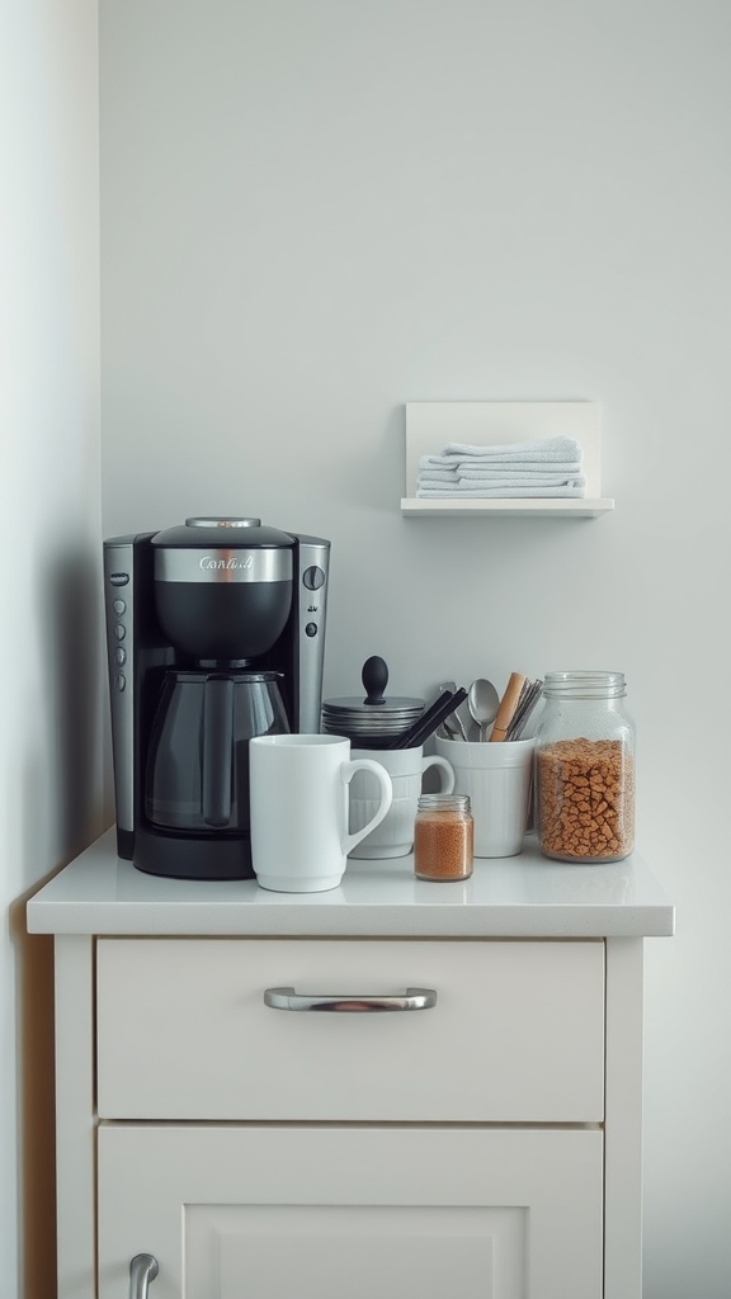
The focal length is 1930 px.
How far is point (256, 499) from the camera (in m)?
1.94
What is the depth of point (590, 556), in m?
1.93
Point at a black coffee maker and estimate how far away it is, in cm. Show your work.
Location: (206, 681)
Endpoints: (171, 873), (237, 520)
Span in the image = sqrt((237 - 171)^2 + (873 - 520)^2) = 359 px
Physical span: about 31.5 cm
Depth = focal length * physical span / span in the image = 1930 * 31.5 / 359 = 169.3 cm
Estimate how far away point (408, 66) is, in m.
1.91
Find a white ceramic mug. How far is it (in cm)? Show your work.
Location: (306, 809)
Endpoints: (296, 891), (315, 736)
Span in the image = sqrt((315 - 296)^2 + (891 - 736)^2) = 156 px
Physical span: about 13.2 cm
Depth = focal length * physical span / span in the image = 1930 * 13.2 / 156 = 163.3 cm
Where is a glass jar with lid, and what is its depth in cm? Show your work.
Location: (584, 768)
Endpoints: (584, 671), (585, 861)
Span in the image = sqrt((585 - 584)^2 + (861 - 671)^2) = 190 px
Physical span: about 17.0 cm
Depth = focal length * physical span / span in the image = 1930 * 17.0 / 190 = 172.7 cm
